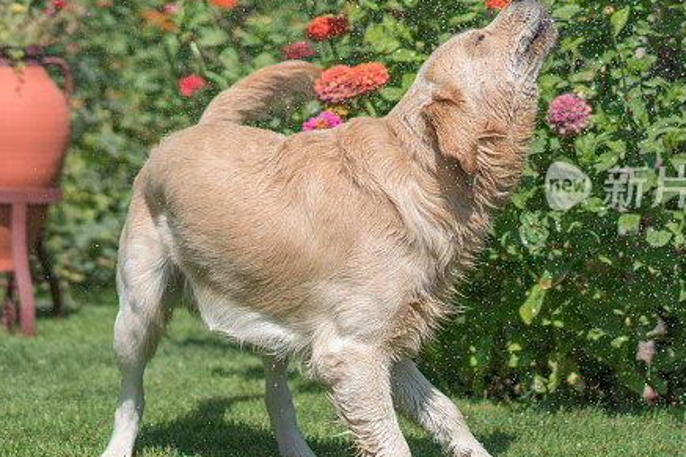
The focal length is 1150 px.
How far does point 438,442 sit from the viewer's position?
3656mm

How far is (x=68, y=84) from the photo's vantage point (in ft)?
21.2

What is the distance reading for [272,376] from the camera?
3.99 metres

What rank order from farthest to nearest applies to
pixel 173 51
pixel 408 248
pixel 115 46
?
1. pixel 115 46
2. pixel 173 51
3. pixel 408 248

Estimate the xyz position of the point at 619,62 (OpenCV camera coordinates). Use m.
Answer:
(0.99, -0.60, 4.19)

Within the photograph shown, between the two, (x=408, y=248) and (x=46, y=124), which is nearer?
(x=408, y=248)

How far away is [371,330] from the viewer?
335 cm

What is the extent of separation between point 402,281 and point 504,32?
77cm

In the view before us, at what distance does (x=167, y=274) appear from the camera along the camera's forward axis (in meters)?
3.77

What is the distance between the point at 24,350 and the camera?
5.84 metres

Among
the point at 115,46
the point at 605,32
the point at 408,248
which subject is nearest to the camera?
the point at 408,248

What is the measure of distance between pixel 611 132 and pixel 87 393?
96.8 inches

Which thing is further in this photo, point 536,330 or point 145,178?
point 536,330

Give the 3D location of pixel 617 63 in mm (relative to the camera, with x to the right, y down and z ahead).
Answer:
(995, -600, 4233)

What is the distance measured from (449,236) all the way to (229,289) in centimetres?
71

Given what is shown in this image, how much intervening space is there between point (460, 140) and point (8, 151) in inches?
144

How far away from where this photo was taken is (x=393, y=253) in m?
3.34

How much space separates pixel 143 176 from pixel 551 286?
162 cm

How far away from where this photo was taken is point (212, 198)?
11.7ft

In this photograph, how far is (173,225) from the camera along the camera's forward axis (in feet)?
12.0

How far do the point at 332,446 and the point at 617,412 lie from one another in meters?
1.20

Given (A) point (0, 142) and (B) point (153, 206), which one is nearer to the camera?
(B) point (153, 206)

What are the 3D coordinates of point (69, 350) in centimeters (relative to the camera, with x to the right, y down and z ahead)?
(-141, 64, 591)
